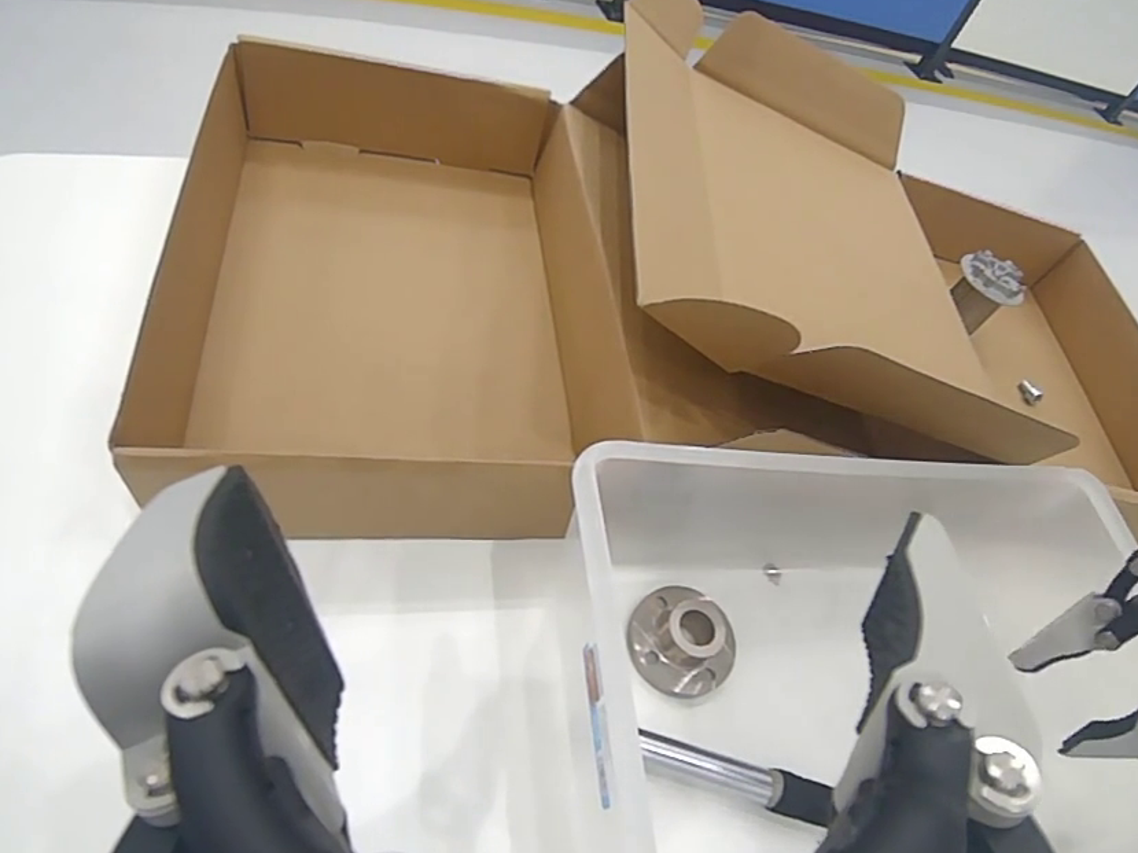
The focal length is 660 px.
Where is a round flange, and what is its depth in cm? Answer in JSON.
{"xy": [678, 633], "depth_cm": 32.4}
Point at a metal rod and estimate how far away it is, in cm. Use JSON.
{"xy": [691, 764], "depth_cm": 29.7}
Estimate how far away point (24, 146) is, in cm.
120.4
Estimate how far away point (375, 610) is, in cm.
30.9
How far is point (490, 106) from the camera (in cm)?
45.1
